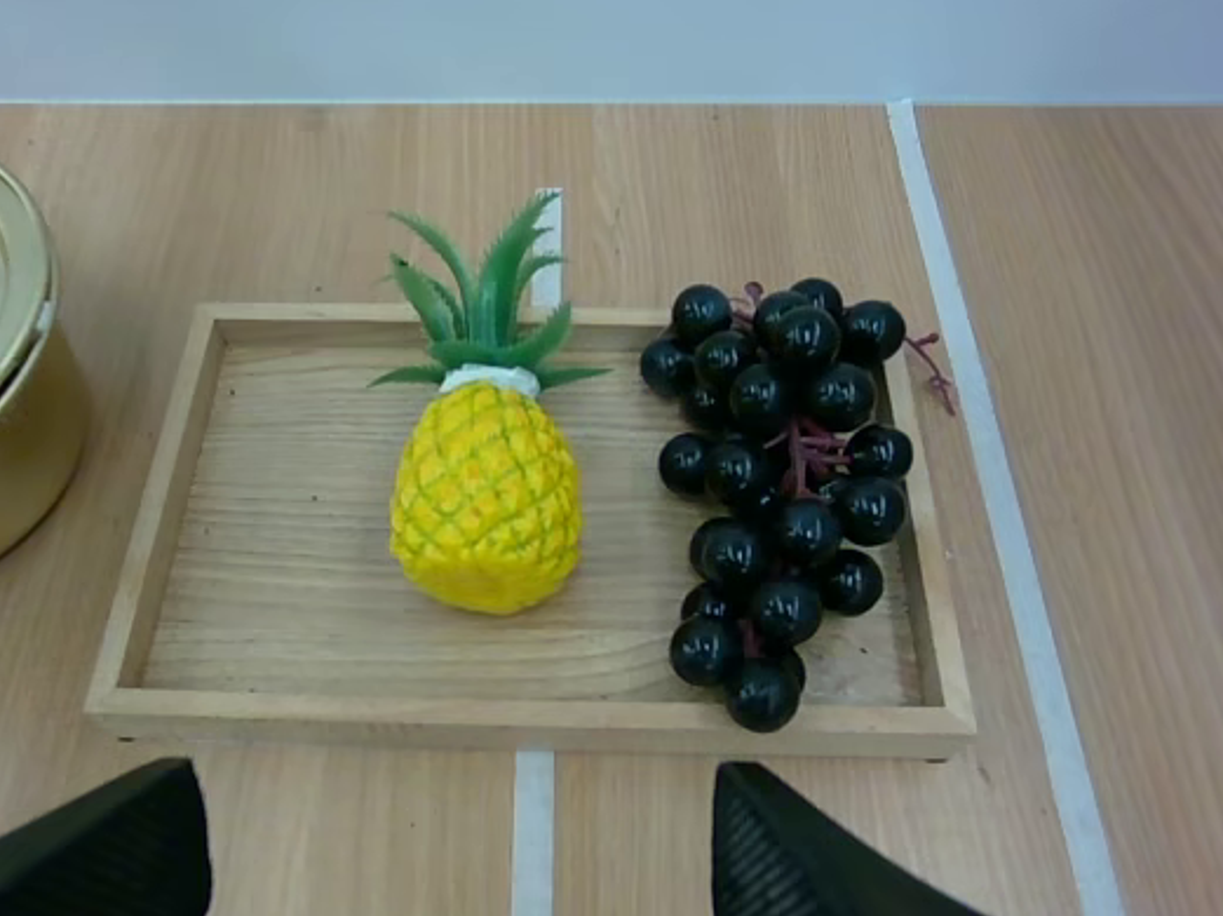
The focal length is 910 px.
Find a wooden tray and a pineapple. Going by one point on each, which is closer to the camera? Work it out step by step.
Wooden tray: pixel (268, 621), depth ≈ 29.6 cm
Pineapple: pixel (489, 480), depth ≈ 25.2 cm
Compare the depths: 25.2 < 29.6
Closer to the camera: pineapple
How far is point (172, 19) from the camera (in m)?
0.392
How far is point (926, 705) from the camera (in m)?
0.277
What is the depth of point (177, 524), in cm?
30.9
